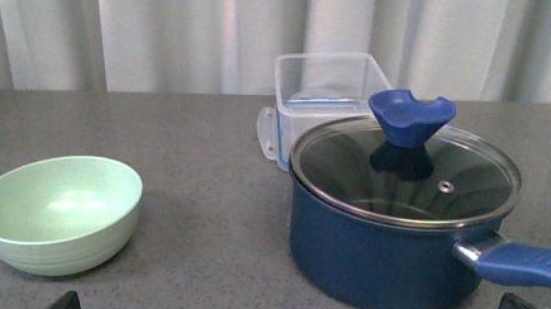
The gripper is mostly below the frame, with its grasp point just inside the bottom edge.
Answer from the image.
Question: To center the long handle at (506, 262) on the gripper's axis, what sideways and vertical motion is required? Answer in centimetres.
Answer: Move the gripper 15.0 centimetres right and 11.5 centimetres down.

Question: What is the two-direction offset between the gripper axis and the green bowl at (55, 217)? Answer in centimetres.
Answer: The in-plane displacement from the gripper axis to the green bowl at (55, 217) amounts to 17.6 centimetres left and 18.0 centimetres down.

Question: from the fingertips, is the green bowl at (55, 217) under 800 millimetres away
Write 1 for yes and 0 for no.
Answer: 1

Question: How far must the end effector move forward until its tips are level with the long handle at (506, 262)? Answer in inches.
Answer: The long handle at (506, 262): 6.3 inches.

